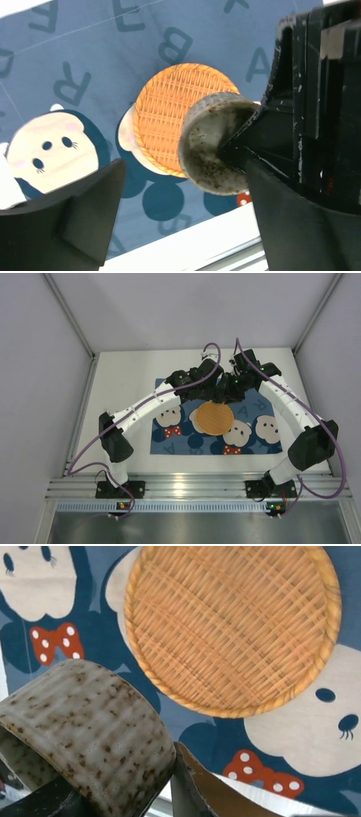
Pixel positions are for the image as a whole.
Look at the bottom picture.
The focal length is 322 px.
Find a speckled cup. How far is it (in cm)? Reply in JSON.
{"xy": [81, 732], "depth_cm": 9.5}
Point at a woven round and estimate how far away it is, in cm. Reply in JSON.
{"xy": [233, 605], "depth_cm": 26.9}
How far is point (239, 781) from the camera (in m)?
0.356
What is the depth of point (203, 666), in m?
0.303
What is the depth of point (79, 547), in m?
0.313
